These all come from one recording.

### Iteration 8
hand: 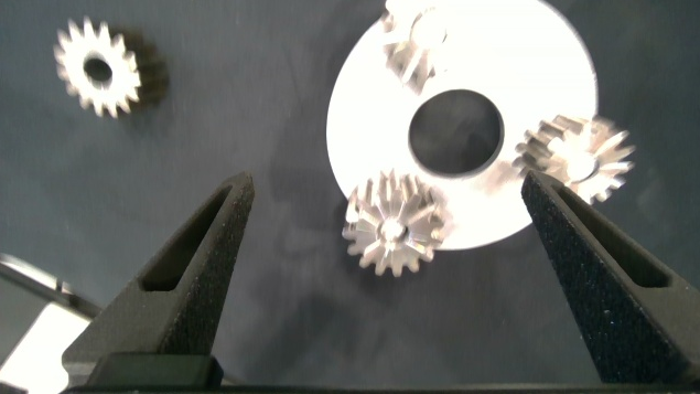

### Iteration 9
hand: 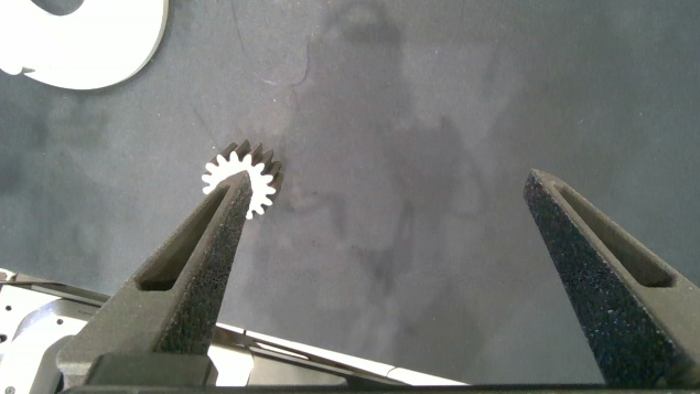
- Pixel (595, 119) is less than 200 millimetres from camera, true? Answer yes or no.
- no
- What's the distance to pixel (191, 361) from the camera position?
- Somewhere near 63 millimetres.
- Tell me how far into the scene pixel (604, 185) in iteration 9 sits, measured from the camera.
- 272 millimetres or so.
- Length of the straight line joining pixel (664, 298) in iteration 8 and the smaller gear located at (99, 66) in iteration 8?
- I get 252 millimetres.
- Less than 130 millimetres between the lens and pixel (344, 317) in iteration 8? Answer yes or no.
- no
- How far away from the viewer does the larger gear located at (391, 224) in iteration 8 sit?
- Around 177 millimetres.
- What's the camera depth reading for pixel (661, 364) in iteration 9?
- Estimated at 67 millimetres.
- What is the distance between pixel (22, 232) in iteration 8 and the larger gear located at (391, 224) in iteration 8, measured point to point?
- Estimated: 258 millimetres.
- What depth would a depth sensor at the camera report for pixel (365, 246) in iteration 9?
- About 299 millimetres from the camera.
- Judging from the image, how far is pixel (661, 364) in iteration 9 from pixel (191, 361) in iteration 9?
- My estimate is 87 millimetres.
